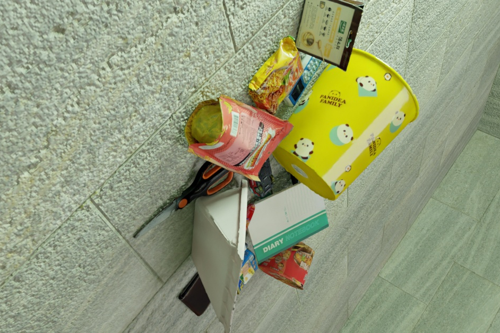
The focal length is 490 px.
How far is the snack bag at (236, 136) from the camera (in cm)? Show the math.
Edge pixels: (190, 114), (273, 151)
Actual span parallel to the image plane ≈ 15.6 cm
Apparent span = sqrt((273 - 190)^2 + (151 - 114)^2) = 91 px
Depth = focal length * actual span / apparent span = 490 * 15.6 / 91 = 84.0 cm
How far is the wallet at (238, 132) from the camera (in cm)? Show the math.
Edge pixels: (244, 109), (221, 160)
Actual span parallel to the image plane ≈ 10.2 cm
Apparent span = sqrt((244 - 221)^2 + (160 - 109)^2) = 56 px
Depth = focal length * actual span / apparent span = 490 * 10.2 / 56 = 89.2 cm
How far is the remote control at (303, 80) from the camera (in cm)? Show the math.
Edge pixels: (313, 57), (291, 106)
Actual span parallel to the image plane ≈ 11.1 cm
Apparent span = sqrt((313 - 291)^2 + (106 - 57)^2) = 54 px
Depth = focal length * actual span / apparent span = 490 * 11.1 / 54 = 100.7 cm
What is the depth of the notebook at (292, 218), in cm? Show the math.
Edge pixels: (250, 236), (324, 199)
Actual span parallel to the image plane ≈ 19.5 cm
Apparent span = sqrt((324 - 250)^2 + (236 - 199)^2) = 83 px
Depth = focal length * actual span / apparent span = 490 * 19.5 / 83 = 115.1 cm
